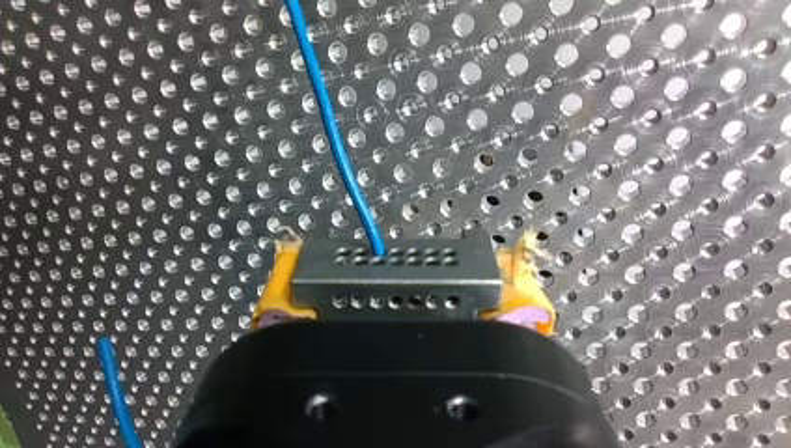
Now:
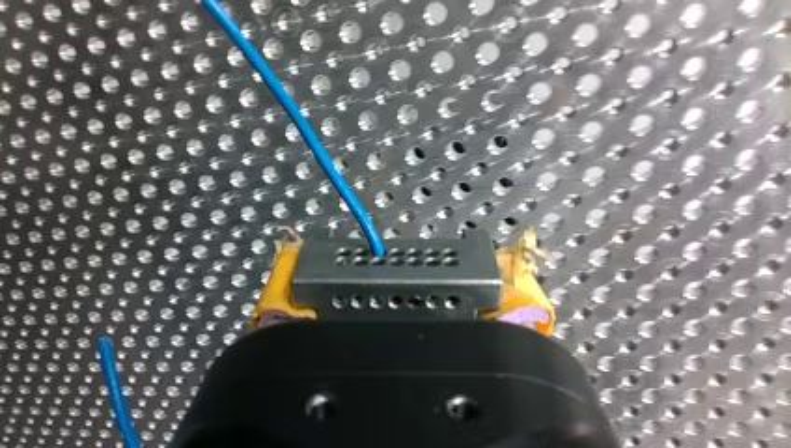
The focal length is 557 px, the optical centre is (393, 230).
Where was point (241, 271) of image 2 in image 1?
hidden
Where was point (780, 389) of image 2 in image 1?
out of view
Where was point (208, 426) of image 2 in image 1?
on the gripper
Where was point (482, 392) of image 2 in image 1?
on the gripper
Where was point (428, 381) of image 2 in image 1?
on the gripper
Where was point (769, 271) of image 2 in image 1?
out of view
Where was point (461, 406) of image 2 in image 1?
on the gripper
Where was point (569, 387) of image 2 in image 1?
on the gripper
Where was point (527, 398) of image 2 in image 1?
on the gripper
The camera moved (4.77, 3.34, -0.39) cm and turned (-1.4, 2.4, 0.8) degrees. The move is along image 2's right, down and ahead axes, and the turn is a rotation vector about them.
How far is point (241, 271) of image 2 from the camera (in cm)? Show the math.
Match in image 1: hidden, so can't triangulate
Depth ≈ 32.9 cm
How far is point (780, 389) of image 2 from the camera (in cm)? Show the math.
Match in image 1: out of view, so can't triangulate
Depth ≈ 26.7 cm
